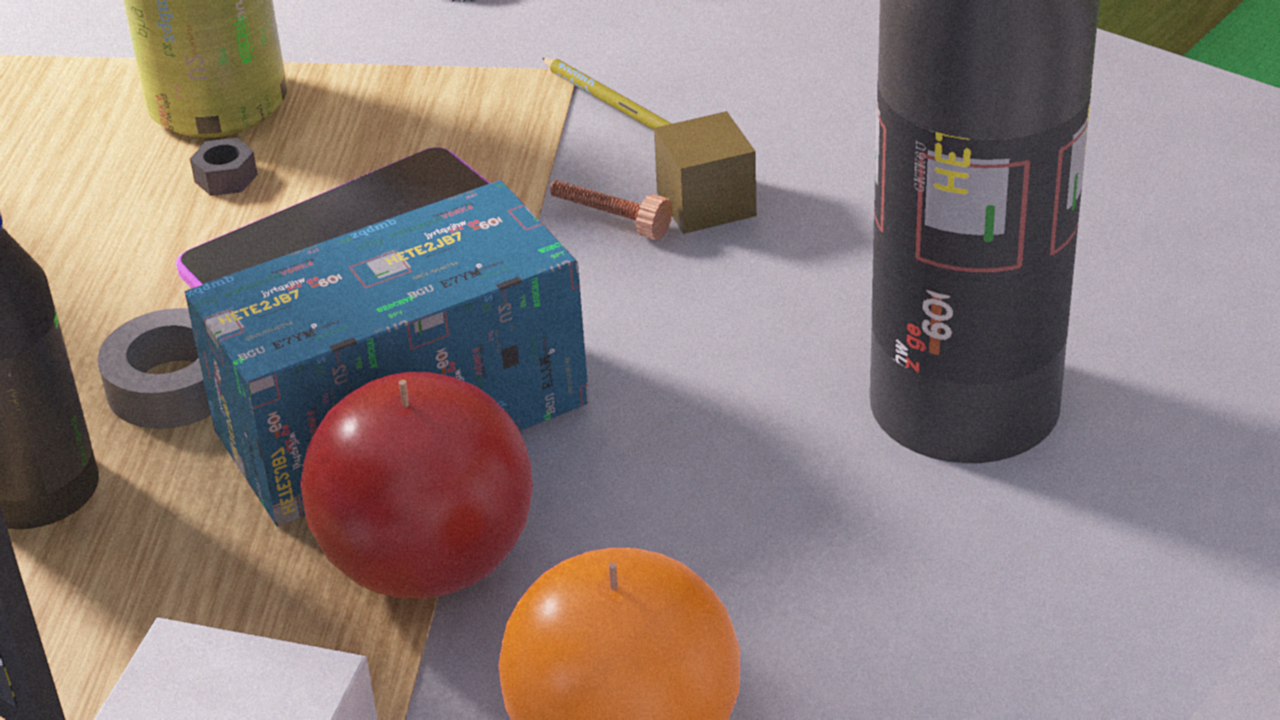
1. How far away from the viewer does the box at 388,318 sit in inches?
Around 32.9in.
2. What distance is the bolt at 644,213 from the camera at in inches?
Around 38.6in.
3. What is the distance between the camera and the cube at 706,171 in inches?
Around 38.5in.
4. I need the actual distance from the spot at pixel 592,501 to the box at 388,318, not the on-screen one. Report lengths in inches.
Around 4.2in.
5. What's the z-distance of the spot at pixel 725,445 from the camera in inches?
Around 34.7in.
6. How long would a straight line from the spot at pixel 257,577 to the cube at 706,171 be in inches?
Around 10.9in.
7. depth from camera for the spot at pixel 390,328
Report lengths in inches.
Around 32.7in.
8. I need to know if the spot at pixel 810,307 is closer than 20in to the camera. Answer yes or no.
No.
